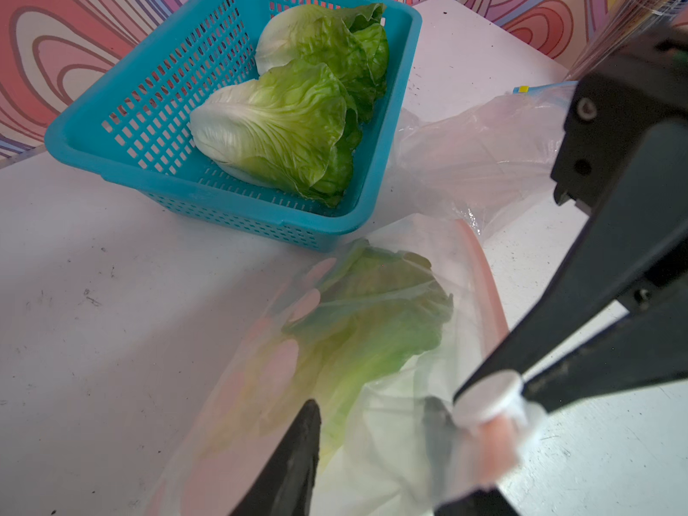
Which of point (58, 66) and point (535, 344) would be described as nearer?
point (535, 344)

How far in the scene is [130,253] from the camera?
32.0 centimetres

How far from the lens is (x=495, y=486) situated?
6.0cm

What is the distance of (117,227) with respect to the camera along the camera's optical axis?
334 millimetres

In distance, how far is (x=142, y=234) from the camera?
33.0 centimetres

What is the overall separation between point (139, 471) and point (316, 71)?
1.139 feet

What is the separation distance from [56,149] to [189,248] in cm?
12.1

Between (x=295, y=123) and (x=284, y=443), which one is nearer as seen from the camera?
(x=284, y=443)

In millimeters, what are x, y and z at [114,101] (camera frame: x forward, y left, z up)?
(280, 205, 133)

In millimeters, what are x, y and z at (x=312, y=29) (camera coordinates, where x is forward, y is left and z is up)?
(339, 35, 250)

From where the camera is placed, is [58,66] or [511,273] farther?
[58,66]

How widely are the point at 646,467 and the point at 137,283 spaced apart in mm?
505

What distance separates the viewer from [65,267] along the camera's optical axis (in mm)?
312

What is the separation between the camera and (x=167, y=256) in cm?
31.9

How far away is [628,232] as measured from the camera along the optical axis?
0.193ft

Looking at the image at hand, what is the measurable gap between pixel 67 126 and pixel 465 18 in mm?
692

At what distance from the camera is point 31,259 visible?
1.033ft
